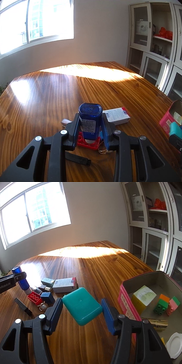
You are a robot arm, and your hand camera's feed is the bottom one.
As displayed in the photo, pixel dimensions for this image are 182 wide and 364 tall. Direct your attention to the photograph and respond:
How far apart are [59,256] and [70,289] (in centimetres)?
38.8

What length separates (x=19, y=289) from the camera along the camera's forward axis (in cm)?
29.9

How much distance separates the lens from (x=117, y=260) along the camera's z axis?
0.409 m

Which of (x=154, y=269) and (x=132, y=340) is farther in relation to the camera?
(x=154, y=269)

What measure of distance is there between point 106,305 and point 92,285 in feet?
0.606

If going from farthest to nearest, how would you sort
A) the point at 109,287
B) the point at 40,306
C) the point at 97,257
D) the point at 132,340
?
1. the point at 97,257
2. the point at 109,287
3. the point at 40,306
4. the point at 132,340

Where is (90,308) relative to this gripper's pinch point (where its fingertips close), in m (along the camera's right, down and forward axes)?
(0.013, 0.001, -0.025)

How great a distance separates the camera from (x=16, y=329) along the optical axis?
0.128ft

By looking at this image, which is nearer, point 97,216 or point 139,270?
point 139,270

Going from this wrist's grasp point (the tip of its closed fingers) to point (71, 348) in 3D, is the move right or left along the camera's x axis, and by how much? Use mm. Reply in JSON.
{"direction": "left", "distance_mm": 21}

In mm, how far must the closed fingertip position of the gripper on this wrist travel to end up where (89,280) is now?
181

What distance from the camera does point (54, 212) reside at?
1.005 metres

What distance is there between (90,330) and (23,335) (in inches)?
5.79

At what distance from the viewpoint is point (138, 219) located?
3.409 ft

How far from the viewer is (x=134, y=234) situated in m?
1.283

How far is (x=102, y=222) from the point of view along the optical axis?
1.153 meters

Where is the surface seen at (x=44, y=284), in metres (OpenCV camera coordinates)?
(-0.179, 0.044, 0.296)

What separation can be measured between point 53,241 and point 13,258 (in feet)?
2.853

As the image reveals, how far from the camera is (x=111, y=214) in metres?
1.105

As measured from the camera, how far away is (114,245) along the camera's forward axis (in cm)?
62.6

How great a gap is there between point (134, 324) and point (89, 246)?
2.144 feet

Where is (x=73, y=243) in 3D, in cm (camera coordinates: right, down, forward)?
(-25.7, -45.8, 124.9)

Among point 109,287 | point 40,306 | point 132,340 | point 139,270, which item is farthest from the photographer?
point 139,270

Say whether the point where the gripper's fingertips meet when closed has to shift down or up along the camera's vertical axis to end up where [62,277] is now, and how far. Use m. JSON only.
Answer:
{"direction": "up", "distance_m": 0.027}

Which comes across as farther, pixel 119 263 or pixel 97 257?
pixel 97 257

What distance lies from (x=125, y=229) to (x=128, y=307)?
1473 mm

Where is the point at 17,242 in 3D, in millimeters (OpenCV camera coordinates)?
(-1271, -577, 1039)
